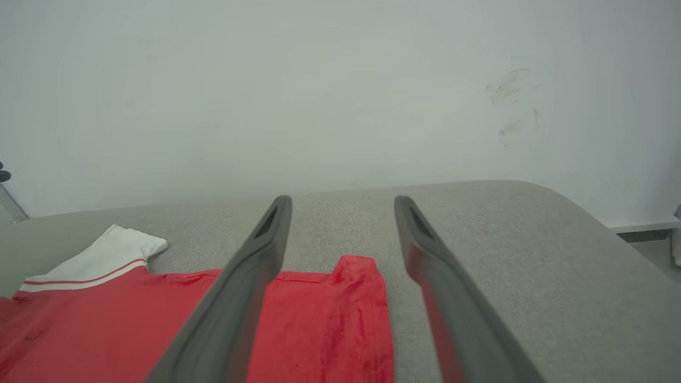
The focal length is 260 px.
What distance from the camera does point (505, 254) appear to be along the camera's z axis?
0.279 meters

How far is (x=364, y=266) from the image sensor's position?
247 millimetres

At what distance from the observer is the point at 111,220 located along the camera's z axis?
45.9 cm

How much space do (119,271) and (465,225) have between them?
1.430 ft

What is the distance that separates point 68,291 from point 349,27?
582 millimetres

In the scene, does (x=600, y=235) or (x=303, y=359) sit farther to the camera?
(x=600, y=235)

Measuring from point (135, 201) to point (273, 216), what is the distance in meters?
0.836

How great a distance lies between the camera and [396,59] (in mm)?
508

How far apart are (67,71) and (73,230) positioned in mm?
380

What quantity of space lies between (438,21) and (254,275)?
1.835 ft

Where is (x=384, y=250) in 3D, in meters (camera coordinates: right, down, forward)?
(0.052, 0.072, 0.302)

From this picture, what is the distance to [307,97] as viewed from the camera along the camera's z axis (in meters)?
0.553

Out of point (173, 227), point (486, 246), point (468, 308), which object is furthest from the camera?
point (173, 227)

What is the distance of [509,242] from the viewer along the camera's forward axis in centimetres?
29.4

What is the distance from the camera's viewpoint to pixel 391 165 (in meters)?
0.620

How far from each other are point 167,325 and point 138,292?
76mm

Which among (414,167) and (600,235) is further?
(414,167)

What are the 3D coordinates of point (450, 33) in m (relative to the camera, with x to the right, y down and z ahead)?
(0.210, -0.291, 0.482)

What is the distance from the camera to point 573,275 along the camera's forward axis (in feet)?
0.813

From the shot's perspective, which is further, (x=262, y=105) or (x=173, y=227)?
(x=262, y=105)

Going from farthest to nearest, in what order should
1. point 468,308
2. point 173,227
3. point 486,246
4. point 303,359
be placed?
point 173,227
point 486,246
point 303,359
point 468,308

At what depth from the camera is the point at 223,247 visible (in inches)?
13.33

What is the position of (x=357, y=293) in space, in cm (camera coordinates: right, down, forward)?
(1.6, 9.4, 23.0)
